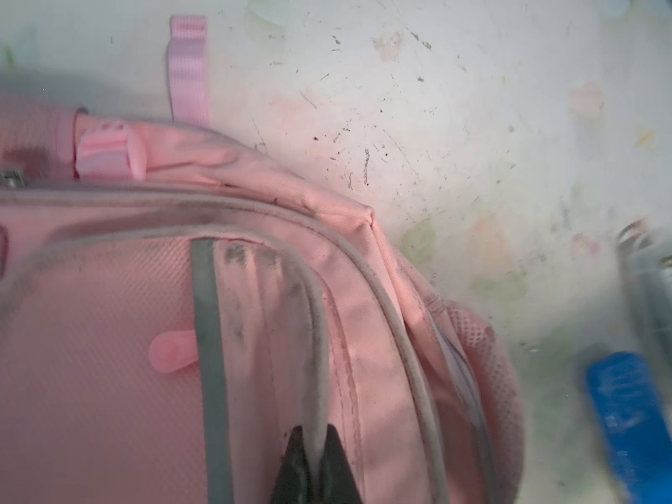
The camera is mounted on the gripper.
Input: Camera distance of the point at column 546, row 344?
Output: 0.244 m
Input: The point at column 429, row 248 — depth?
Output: 0.237 m
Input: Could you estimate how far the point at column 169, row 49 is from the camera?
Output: 0.221 m
